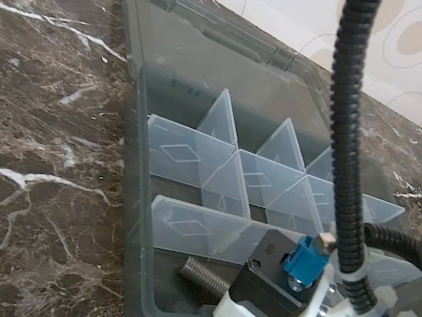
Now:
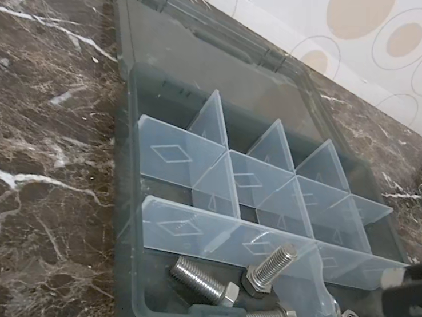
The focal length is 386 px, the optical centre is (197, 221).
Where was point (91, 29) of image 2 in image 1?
[101, 29]
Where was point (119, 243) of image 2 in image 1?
[128, 243]
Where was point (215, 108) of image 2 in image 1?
[225, 107]
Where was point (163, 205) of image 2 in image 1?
[173, 205]
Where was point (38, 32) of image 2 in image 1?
[47, 32]
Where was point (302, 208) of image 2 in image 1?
[312, 208]
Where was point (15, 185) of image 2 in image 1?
[25, 185]
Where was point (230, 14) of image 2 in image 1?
[239, 13]
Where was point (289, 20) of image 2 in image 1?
[298, 18]
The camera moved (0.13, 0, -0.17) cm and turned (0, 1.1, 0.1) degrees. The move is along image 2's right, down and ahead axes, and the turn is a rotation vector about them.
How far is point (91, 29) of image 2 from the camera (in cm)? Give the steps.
In image 1: (101, 29)
Lens distortion: small, but non-square pixels can throw off triangulation
Depth by eye ≈ 37.5 cm
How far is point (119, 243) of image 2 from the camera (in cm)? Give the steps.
In image 1: (128, 243)
Lens distortion: small
Without the rotation = (128, 243) rotated by (0, -1.1, -0.1) degrees = (120, 243)
Disparity in x = 120 - 119 = 1 px, too small to triangulate
Depth by eye ≈ 25.8 cm
